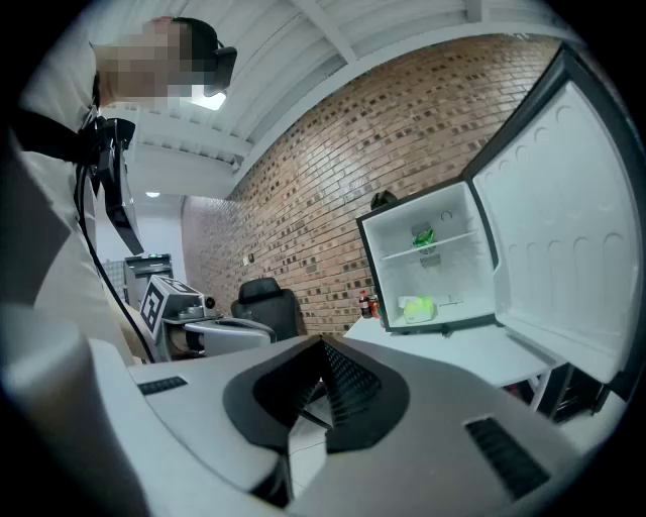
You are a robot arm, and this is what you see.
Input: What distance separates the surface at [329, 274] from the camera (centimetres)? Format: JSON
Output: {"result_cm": 79.7}
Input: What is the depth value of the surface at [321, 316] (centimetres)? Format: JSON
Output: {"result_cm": 86.7}
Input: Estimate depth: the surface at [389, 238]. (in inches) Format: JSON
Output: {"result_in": 17.6}
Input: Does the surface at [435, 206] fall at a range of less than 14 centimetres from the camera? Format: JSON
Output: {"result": false}
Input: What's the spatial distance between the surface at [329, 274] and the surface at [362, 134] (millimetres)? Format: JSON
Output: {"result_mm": 705}
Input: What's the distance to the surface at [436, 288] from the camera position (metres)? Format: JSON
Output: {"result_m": 0.369}
